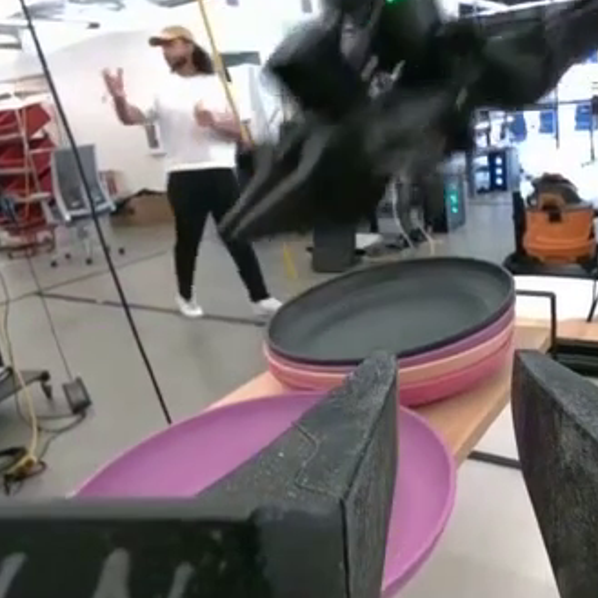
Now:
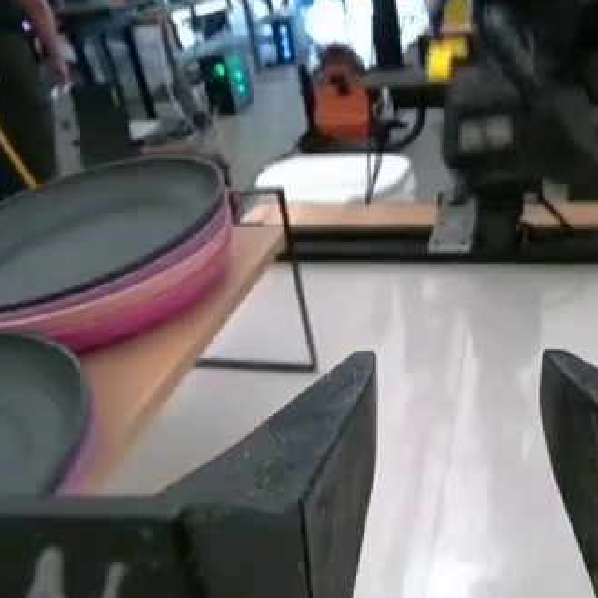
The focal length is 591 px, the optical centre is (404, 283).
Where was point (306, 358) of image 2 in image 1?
hidden
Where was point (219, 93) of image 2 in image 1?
[433, 213]
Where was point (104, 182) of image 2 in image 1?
[411, 272]
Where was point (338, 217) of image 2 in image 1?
[576, 332]
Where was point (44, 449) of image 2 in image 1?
hidden
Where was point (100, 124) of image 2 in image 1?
[333, 234]
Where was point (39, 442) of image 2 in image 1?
hidden
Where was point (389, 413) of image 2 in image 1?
out of view
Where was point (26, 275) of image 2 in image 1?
[346, 340]
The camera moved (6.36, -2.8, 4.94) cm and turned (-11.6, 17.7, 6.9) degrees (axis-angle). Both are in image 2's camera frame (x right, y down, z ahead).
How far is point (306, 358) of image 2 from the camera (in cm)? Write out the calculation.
In image 1: hidden, so can't triangulate
Estimated depth ≈ 57.5 cm
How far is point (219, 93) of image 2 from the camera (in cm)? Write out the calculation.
In image 1: (433, 213)
Lens distortion: small
Corrected for the turn = (433, 213) rotated by (11.6, -17.7, -6.9) degrees = (226, 90)
Disparity in x = 226 - 219 = 7 px, too small to triangulate
Estimated depth ≈ 446.2 cm
